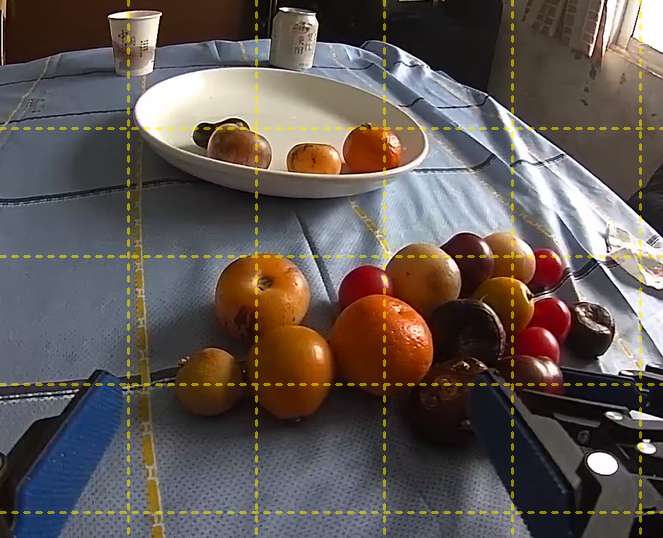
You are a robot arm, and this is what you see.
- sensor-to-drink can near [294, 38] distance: 53 cm
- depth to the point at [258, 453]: 16 cm
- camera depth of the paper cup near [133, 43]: 44 cm
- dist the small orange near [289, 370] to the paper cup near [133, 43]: 49 cm
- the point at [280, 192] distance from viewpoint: 28 cm
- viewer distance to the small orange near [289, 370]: 16 cm
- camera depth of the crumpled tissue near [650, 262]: 34 cm
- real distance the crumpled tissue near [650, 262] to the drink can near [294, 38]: 53 cm
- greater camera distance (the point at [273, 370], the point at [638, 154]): the point at [638, 154]
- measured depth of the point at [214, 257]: 24 cm
